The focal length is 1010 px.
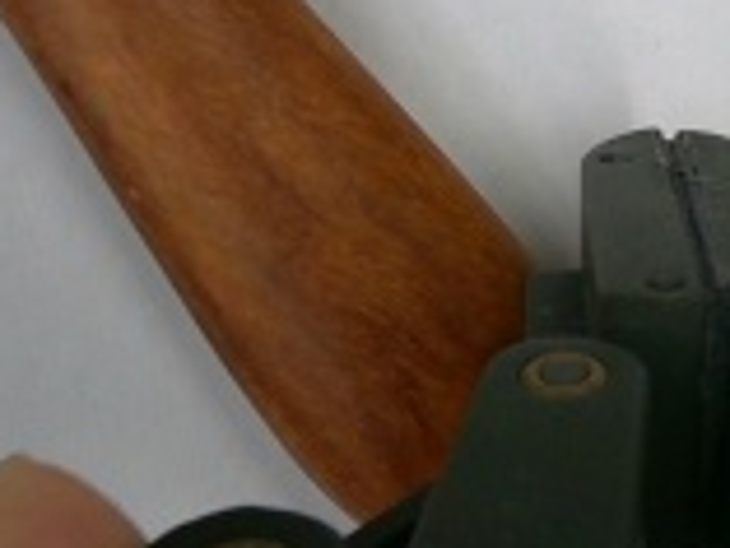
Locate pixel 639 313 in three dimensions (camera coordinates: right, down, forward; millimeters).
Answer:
(21, 3, 76)

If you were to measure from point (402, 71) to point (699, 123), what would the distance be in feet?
0.115

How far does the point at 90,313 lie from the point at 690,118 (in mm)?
70

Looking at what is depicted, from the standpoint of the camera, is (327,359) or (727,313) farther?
(327,359)

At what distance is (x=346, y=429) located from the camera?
9.7 cm

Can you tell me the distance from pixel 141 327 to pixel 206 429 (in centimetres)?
1.3

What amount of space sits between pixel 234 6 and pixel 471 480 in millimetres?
52

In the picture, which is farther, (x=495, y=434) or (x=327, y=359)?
(x=327, y=359)

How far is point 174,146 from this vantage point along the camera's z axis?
0.094 metres

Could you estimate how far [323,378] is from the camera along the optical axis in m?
0.096

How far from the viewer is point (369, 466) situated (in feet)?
0.303

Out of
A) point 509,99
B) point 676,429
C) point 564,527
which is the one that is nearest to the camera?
point 564,527

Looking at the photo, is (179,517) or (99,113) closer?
(99,113)

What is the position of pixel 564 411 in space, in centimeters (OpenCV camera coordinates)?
(1.3, 0.9, 6.7)

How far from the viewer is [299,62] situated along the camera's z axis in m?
0.094

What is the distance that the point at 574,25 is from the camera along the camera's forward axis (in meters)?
0.115

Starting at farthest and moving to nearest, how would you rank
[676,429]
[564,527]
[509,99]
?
[509,99] > [676,429] > [564,527]

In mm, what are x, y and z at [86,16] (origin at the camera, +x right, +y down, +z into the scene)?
(-23, -22, 93)

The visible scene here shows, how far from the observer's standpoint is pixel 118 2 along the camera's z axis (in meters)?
0.093

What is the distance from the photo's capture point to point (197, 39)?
9.3 cm

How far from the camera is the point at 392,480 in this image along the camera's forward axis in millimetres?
91

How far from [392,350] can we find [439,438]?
0.010 m
